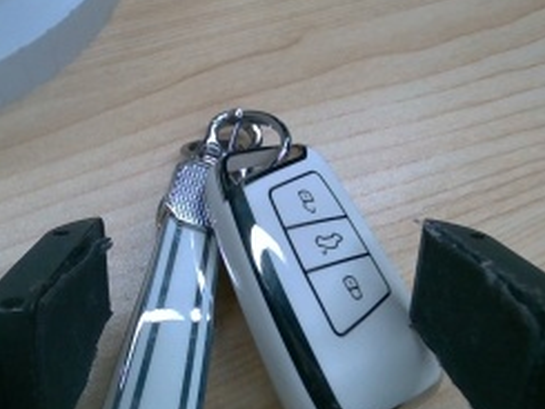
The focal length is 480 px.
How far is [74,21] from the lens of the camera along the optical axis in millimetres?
141

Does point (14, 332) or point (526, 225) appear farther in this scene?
point (526, 225)

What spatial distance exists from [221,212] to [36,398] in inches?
2.19

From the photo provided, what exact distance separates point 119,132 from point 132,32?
42 millimetres

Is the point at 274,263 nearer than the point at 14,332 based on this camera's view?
No

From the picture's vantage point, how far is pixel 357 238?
0.343ft

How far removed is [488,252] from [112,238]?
0.278 feet

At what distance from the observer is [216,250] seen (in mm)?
113

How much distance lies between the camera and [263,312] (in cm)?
9.7

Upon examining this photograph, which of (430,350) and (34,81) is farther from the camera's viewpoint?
(34,81)

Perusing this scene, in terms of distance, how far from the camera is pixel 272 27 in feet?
0.560

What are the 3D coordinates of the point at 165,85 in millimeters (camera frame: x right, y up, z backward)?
(-34, 37, -149)

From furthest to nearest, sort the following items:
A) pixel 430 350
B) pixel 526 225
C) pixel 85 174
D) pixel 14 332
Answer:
pixel 526 225, pixel 85 174, pixel 430 350, pixel 14 332

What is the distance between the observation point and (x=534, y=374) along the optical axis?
0.068 metres

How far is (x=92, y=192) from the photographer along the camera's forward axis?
12.6 cm

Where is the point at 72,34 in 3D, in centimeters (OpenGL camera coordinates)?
(-6.1, 5.2, -14.2)

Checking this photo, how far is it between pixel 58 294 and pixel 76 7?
0.107 metres

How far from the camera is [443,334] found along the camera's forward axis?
8.6 centimetres

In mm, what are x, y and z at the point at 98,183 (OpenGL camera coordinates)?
(-47, 6, -127)

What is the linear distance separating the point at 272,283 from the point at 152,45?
9.8cm

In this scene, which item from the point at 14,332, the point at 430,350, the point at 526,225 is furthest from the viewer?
the point at 526,225

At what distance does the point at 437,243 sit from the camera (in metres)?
0.089

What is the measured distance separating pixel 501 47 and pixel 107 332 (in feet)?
0.555
